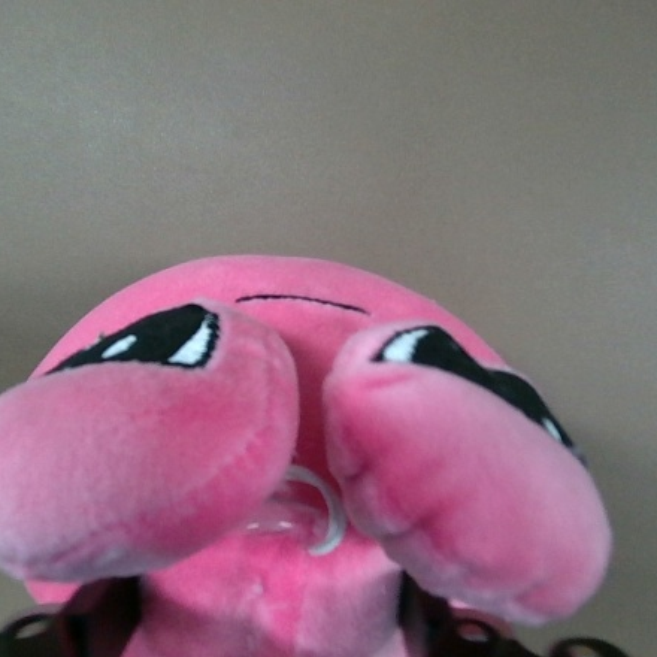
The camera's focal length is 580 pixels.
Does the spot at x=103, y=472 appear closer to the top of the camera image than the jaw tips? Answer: Yes.
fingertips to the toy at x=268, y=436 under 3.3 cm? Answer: No.
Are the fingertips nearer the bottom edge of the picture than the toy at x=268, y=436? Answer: Yes.
